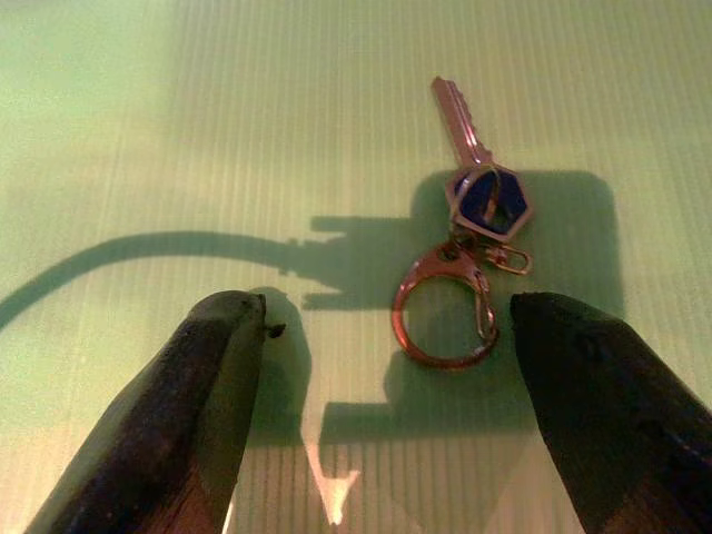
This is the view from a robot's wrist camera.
**Would point 524,215 be more than 20cm from the camera in this shot? True or false?**
false

**Next: depth of point 468,333 minus depth of point 644,379. Use centimetres. A rough figure will do.**
4

**Would you say point 522,130 lies more than 29cm from where the camera is? True or false?**
false

**I'd like the distance from the camera to point 537,50. Use centimetres. A rough figure will do.**
12

**Distance of point 76,382 from the lens? Use centimetres. A rough figure will do.**
10

